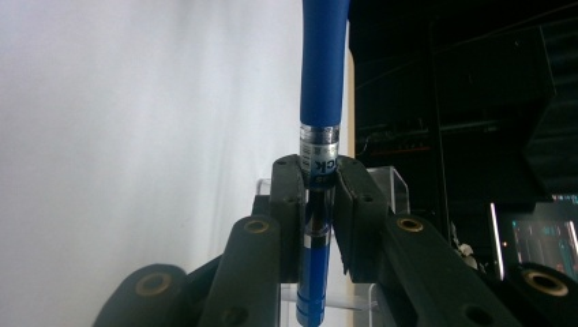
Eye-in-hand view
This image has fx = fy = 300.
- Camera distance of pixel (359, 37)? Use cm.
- The depth is 138.9 centimetres.
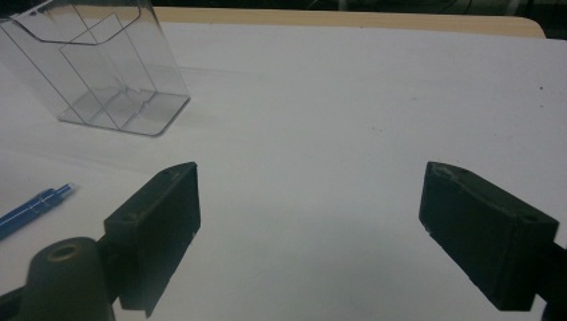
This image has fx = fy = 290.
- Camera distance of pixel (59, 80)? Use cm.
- The depth is 23.0 centimetres.
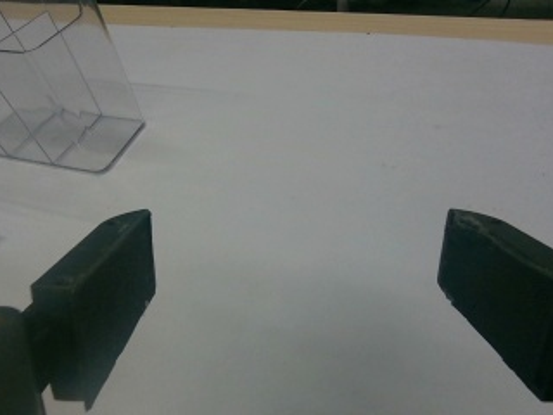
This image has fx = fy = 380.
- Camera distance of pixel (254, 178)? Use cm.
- The depth is 23.0 centimetres.
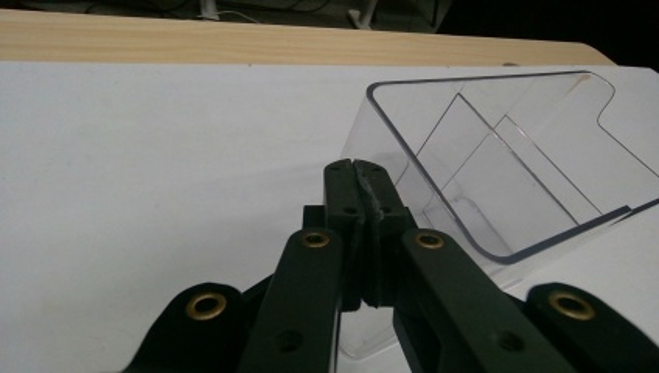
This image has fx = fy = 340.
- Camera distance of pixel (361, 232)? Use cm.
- The depth is 8.4 centimetres.
